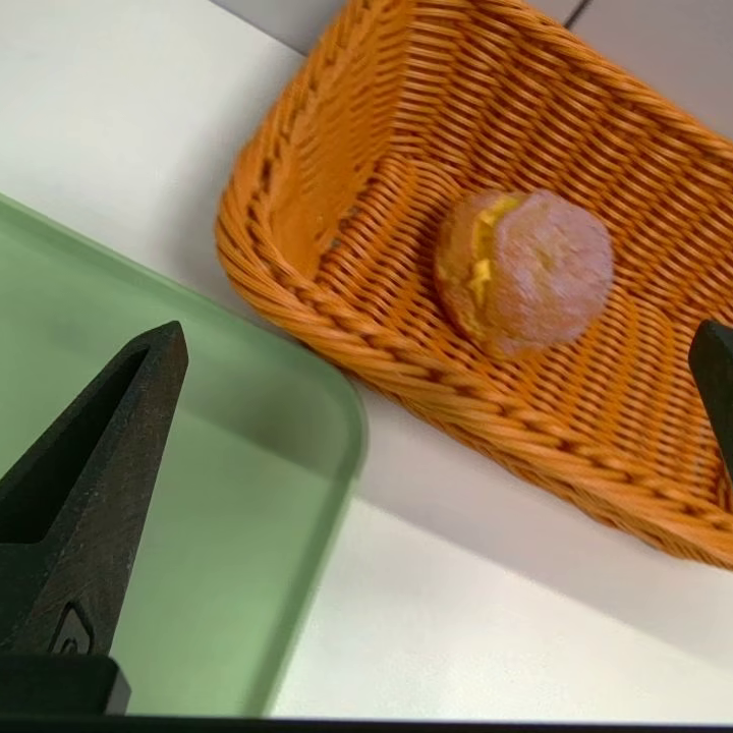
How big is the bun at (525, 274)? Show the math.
Real size ≈ 7.3 cm
Endpoints: (435, 274), (614, 274)
Size in pixels = 614 − 435 = 179 px
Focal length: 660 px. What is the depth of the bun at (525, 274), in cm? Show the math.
Distance = focal length × real size / size in pixels = 660 × 7.3 / 179 = 26.9 cm
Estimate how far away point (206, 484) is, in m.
0.24
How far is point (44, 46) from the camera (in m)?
0.29
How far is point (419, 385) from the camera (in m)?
0.20
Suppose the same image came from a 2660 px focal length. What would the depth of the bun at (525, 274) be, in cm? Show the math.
Distance = focal length × real size / size in pixels = 2660 × 7.3 / 179 = 108.5 cm
